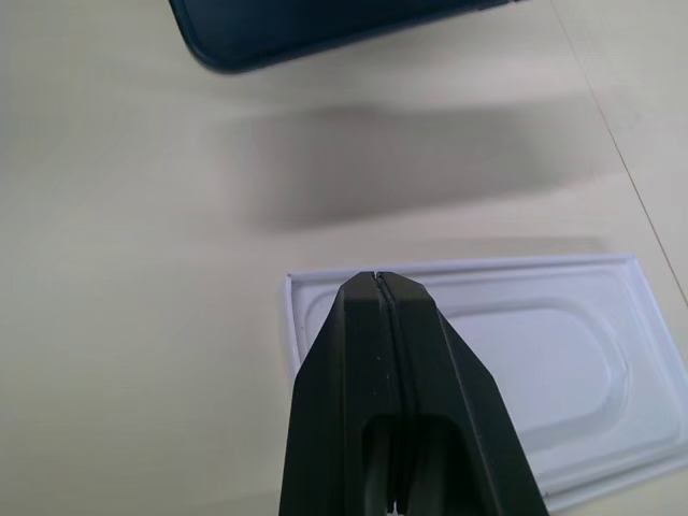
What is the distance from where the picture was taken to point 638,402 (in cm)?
18.1

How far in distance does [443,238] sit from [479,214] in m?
0.027

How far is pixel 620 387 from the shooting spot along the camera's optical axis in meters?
0.183

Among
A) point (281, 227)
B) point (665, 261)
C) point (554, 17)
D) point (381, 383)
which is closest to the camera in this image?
point (381, 383)

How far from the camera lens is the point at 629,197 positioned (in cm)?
23.9

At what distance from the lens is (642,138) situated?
268mm

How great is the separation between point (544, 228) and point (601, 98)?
131mm

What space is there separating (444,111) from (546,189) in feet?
0.223

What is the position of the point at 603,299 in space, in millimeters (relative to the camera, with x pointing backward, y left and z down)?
(-198, -125, 20)

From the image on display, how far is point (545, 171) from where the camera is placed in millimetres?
228

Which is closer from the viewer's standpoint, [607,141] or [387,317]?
[387,317]

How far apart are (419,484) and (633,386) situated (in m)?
0.172

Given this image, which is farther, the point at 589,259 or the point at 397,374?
the point at 589,259

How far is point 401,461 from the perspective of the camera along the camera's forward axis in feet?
0.201

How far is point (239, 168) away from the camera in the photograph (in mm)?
172

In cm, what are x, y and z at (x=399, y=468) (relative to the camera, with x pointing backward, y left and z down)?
(-6.2, -0.9, 3.1)

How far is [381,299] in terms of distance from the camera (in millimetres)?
78

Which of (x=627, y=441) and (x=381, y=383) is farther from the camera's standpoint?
(x=627, y=441)

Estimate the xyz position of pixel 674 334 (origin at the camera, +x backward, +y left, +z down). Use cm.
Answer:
(-20.1, -16.1, 3.7)

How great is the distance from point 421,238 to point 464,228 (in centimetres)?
2.4

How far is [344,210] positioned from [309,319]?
5.2cm

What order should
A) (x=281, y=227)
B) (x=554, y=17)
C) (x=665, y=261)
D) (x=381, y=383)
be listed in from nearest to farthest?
(x=381, y=383)
(x=281, y=227)
(x=665, y=261)
(x=554, y=17)

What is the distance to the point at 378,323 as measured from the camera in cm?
7.2
